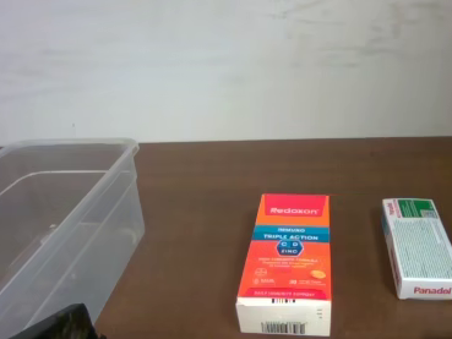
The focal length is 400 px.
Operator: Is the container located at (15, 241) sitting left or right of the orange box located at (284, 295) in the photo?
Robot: left
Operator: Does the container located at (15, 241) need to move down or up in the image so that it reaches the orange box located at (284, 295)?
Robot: down
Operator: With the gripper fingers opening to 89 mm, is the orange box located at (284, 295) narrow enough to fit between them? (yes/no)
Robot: yes
